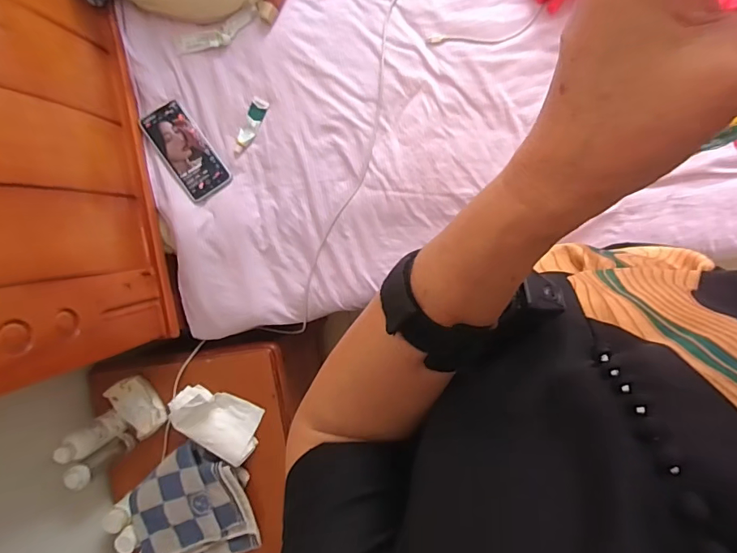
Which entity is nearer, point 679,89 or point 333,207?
point 679,89

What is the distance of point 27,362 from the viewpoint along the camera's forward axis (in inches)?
20.96

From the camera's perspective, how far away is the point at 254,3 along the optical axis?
0.74 meters

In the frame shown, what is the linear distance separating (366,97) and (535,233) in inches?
24.49

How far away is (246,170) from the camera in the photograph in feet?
2.55

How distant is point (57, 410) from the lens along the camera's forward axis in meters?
0.79

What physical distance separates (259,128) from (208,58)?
141 mm

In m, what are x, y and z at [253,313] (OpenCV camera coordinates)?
(-0.197, 0.063, 0.779)

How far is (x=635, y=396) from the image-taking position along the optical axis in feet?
0.68

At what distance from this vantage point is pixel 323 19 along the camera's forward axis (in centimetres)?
73.4

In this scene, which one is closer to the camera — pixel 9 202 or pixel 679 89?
pixel 679 89

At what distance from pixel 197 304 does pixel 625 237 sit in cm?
72.4

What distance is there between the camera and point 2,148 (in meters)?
0.60

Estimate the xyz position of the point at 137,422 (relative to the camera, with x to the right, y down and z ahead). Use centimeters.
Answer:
(-41.5, 26.2, 81.7)

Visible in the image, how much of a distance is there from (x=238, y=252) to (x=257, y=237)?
0.04m

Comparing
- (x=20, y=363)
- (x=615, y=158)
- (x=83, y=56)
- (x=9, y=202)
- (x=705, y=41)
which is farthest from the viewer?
(x=83, y=56)

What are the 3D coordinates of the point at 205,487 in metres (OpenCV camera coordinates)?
(-0.296, 0.383, 0.824)

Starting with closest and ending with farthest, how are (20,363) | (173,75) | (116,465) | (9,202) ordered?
(20,363) < (9,202) < (173,75) < (116,465)

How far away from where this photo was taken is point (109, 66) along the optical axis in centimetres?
73.0

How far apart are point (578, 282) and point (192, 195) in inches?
25.44

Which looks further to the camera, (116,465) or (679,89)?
(116,465)

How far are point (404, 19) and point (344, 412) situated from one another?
668 millimetres

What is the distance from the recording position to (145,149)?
76.7cm
